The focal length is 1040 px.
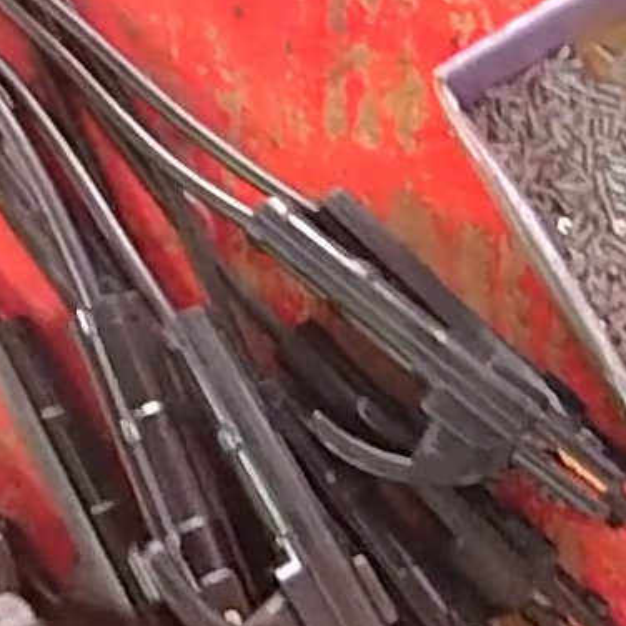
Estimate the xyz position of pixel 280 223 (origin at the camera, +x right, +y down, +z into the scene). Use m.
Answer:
(-0.014, -0.040, 0.466)

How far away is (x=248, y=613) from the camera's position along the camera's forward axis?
0.426 m

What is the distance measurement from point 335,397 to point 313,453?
27mm

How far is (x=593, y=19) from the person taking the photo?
19.18 inches

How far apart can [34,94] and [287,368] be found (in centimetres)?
19.1

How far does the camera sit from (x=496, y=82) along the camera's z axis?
0.499 m

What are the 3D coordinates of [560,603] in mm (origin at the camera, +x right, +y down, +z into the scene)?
(108, 125, 454)

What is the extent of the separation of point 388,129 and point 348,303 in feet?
0.357

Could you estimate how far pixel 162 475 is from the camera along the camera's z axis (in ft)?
1.461

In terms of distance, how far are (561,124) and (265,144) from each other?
14.9 centimetres

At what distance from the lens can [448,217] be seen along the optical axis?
0.504 m

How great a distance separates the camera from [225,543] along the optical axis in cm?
44.9

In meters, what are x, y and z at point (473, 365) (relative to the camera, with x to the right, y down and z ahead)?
(0.068, 0.022, 0.437)

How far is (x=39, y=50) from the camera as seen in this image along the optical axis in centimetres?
53.6

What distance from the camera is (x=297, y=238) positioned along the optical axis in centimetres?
46.3

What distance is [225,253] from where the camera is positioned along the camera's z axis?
0.515 metres
